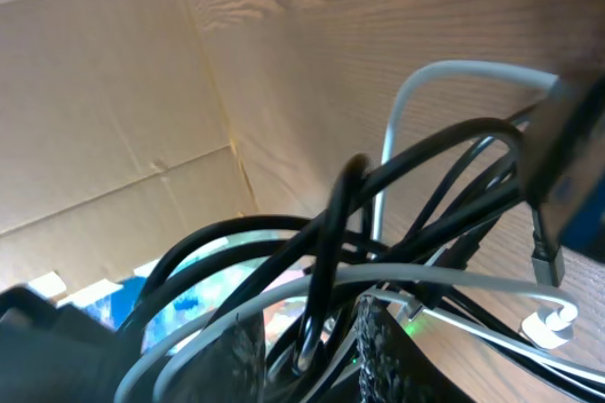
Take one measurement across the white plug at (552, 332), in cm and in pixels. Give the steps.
Physical span ≈ 1.9 cm
Edge pixels: (534, 314), (563, 343)
Apparent span = sqrt((563 - 534)^2 + (343 - 314)^2) = 41 px
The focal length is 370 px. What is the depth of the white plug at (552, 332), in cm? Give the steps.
Distance = focal length * physical span / apparent span = 370 * 1.9 / 41 = 17.1 cm
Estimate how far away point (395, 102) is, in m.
0.21
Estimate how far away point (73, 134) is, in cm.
71.6
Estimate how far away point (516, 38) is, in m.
0.14
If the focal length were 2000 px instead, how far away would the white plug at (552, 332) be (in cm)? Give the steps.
Distance = focal length * physical span / apparent span = 2000 * 1.9 / 41 = 92.7 cm
